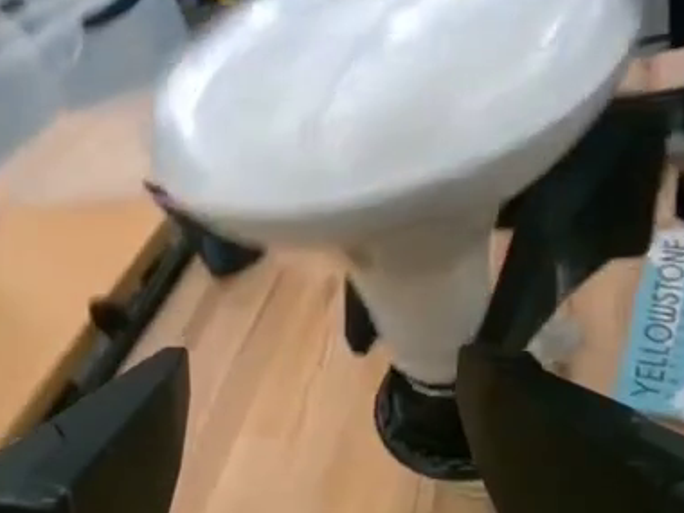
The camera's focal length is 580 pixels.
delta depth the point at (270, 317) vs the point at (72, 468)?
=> 54.2 centimeters
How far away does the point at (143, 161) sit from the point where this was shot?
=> 84.2 centimeters
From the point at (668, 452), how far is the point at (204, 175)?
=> 8.2 centimeters
